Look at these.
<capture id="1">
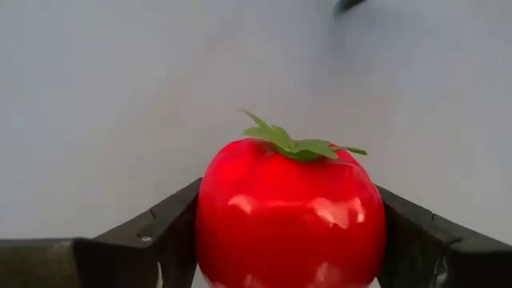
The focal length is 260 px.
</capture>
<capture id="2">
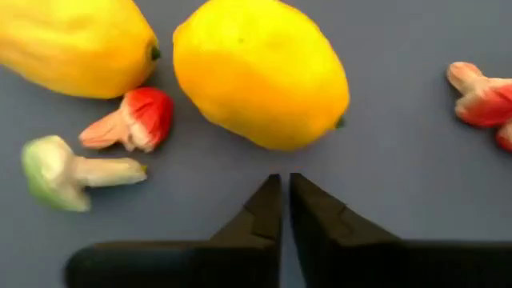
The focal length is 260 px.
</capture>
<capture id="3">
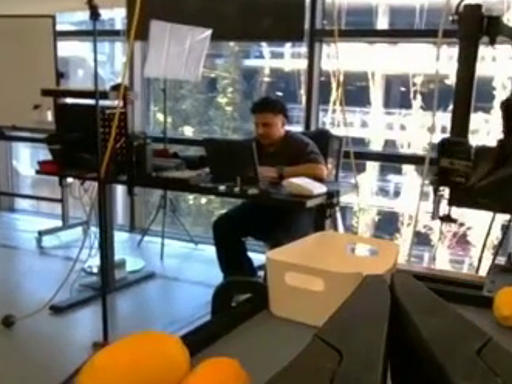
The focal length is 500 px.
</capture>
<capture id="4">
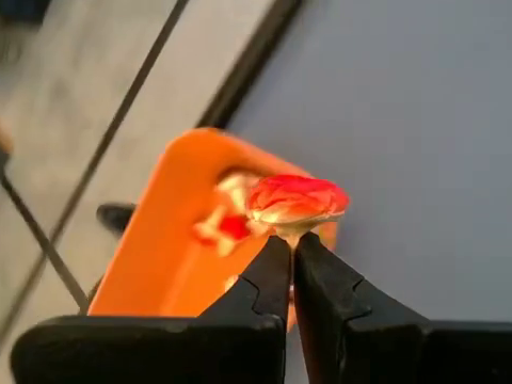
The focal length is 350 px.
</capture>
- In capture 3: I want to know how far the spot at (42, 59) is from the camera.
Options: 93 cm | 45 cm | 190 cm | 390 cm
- 390 cm
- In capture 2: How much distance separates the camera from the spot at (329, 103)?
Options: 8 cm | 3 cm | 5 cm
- 8 cm
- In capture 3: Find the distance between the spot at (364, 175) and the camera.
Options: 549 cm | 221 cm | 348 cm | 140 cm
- 348 cm
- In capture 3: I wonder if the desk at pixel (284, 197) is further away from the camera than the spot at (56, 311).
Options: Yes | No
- No
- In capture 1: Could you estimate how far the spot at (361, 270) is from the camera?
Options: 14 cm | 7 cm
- 7 cm
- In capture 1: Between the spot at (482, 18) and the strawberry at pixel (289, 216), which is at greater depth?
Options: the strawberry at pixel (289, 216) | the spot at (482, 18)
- the spot at (482, 18)
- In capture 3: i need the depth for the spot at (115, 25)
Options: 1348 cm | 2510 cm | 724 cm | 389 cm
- 389 cm
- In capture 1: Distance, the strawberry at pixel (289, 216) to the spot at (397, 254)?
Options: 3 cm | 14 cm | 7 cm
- 3 cm
